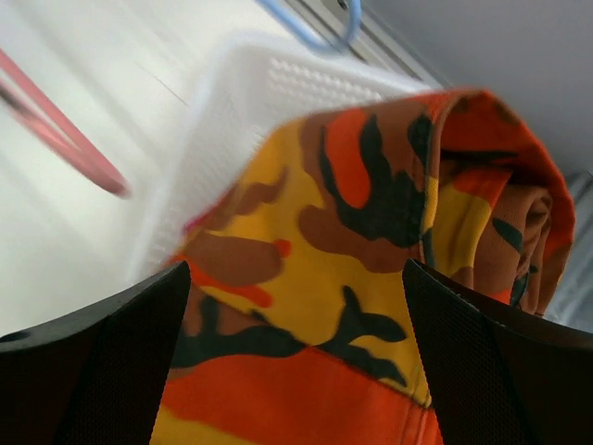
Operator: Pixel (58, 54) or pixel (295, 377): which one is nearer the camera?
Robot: Pixel (295, 377), I think.
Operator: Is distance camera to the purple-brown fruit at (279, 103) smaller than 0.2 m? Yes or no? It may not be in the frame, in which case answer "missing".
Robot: missing
